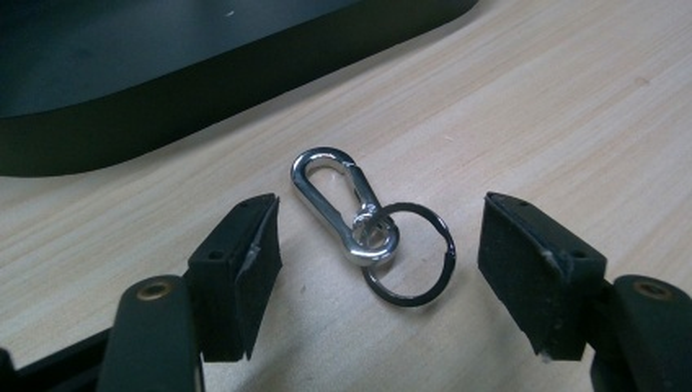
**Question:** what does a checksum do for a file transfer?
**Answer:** It lets the receiver check whether the data was corrupted or changed along the way.

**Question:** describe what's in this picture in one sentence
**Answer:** A silver carabiner with a key ring lies on a light wood-grain surface between two black gripper fingers, with part of a dark, round-cornered object behind it.

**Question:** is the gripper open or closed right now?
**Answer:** The gripper is open, with a clear gap between its two fingers.

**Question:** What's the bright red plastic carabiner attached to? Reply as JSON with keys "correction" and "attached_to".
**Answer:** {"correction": "the carabiner is shiny silver metal, not bright red plastic", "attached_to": "a round metal ring"}

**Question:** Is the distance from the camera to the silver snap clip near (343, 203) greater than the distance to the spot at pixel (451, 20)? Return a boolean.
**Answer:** False

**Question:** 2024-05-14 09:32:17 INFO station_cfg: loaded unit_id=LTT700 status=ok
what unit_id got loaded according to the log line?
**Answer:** The loaded unit_id is LTT700.

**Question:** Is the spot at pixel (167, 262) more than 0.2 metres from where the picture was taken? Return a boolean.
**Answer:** False

